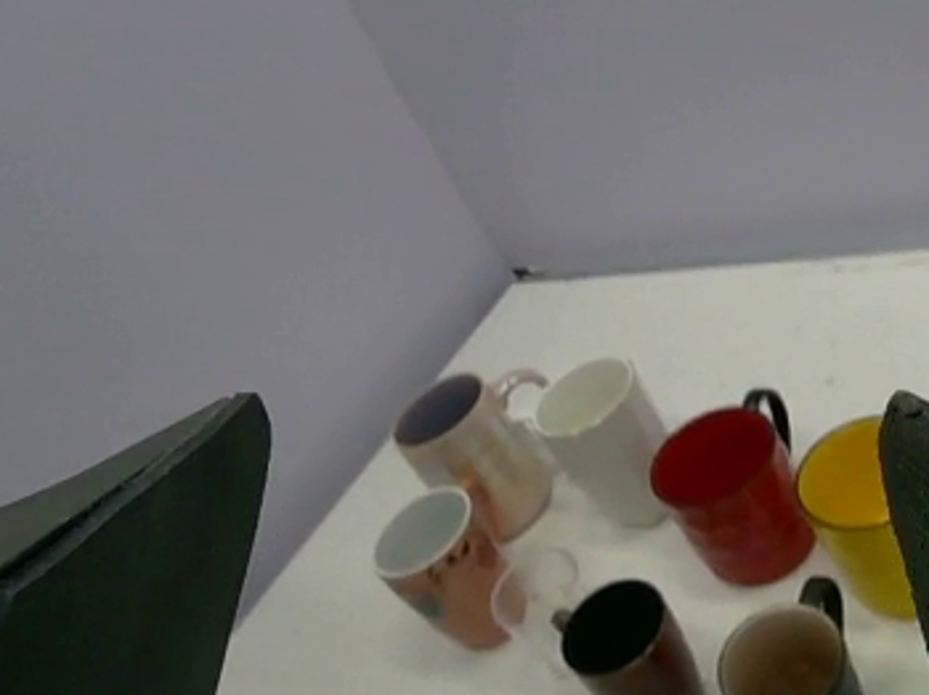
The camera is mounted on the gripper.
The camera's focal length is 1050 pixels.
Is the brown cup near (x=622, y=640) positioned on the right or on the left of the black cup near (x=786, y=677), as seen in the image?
Left
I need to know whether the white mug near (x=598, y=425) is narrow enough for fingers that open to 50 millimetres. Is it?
No
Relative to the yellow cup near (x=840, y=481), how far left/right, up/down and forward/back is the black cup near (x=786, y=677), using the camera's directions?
48 millimetres left / 90 millimetres down / 78 millimetres back
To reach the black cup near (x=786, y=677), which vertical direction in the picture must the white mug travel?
Down
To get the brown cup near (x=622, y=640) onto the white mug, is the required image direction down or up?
Up
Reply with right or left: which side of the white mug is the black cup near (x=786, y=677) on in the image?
Right
